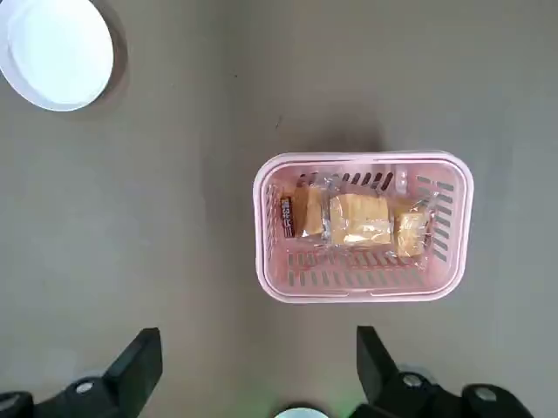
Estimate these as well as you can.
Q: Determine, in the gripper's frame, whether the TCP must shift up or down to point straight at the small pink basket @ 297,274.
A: down
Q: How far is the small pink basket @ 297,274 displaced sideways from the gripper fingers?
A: right by 3.4 cm
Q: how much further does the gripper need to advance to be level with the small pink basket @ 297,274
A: about 34.6 cm
